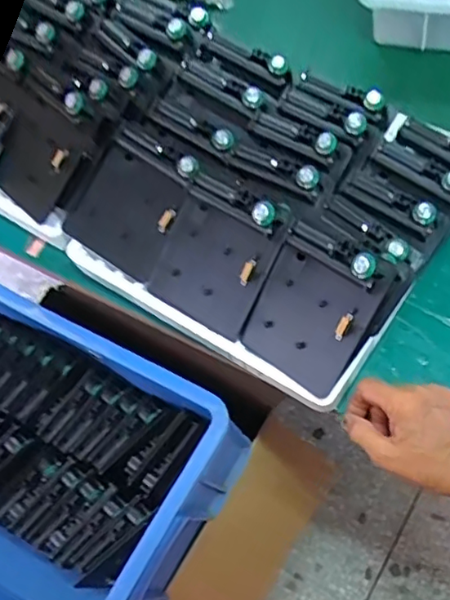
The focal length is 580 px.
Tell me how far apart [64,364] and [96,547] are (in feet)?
0.76

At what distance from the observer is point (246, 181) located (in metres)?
0.61

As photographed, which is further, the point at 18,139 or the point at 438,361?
the point at 18,139

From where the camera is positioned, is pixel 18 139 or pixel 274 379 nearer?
pixel 274 379

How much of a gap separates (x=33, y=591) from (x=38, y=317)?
0.40 m

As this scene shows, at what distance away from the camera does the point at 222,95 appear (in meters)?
0.66

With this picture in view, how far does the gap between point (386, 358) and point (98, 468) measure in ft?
1.22

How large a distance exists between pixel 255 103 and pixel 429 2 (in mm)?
218

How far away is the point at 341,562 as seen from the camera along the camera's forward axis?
112.2 cm

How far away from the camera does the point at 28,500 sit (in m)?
0.70

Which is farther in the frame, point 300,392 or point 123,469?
point 123,469

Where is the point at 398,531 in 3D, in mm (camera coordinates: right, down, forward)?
(369, 493, 1134)

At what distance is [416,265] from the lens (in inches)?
20.82

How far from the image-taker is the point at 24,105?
27.69 inches

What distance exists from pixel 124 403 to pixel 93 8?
43.0cm

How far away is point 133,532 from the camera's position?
0.65 m

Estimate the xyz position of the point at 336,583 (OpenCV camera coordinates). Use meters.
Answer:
(0.229, 0.591, 1.105)

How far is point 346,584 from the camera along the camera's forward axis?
3.614 feet

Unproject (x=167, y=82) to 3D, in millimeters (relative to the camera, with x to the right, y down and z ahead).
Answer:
(-53, -220, 693)

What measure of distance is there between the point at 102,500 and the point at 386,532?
2.355 feet

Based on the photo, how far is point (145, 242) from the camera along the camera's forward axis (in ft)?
2.06
